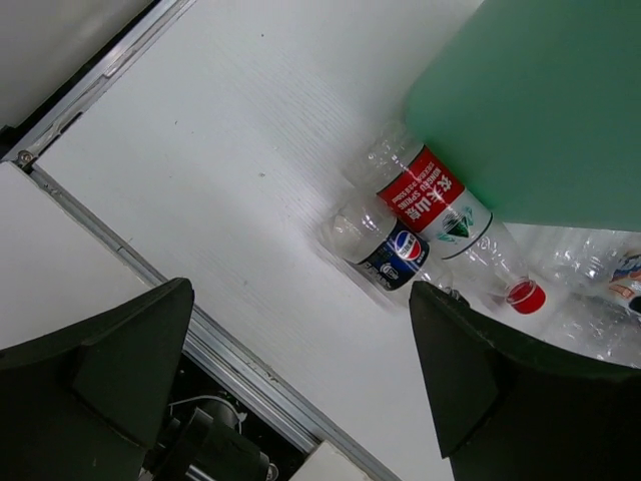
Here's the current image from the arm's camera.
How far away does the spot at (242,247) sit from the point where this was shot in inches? It's roughly 15.0 in from the lens.
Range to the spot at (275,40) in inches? The camera is 14.9 in from the spot at (275,40).
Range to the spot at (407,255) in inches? Depth: 13.4 in.
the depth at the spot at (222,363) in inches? 15.0 in or so.
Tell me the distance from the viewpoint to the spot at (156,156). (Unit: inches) Depth: 14.5 in.
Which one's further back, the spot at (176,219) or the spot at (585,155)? Probably the spot at (176,219).
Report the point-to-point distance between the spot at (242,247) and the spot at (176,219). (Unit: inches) Roughly 2.6 in.
